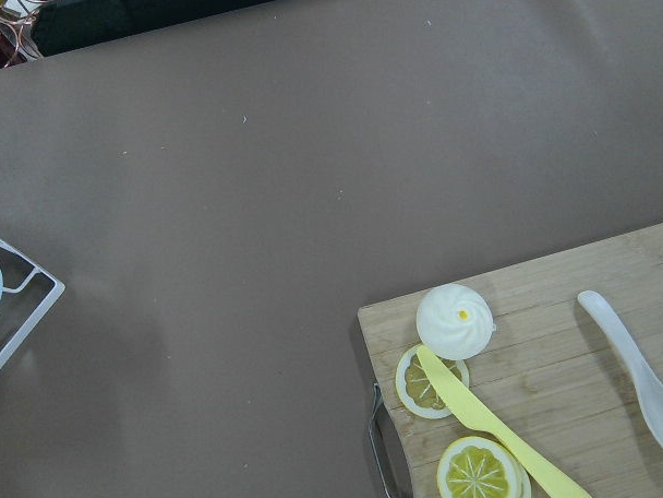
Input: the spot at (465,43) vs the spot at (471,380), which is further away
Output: spot at (465,43)
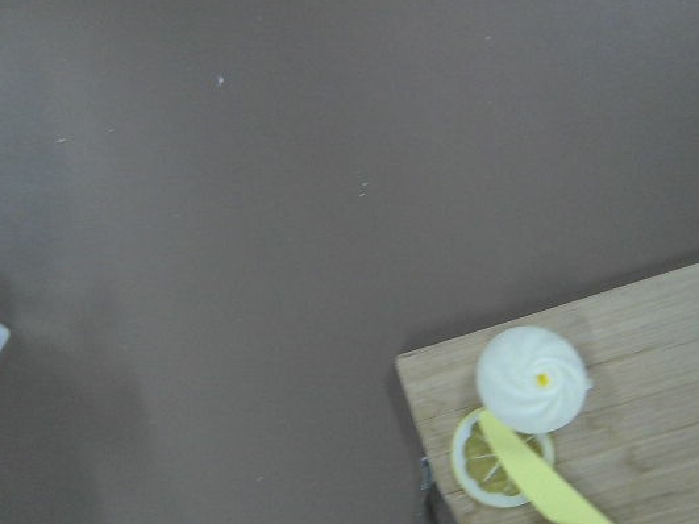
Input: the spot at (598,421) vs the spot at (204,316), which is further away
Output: spot at (204,316)
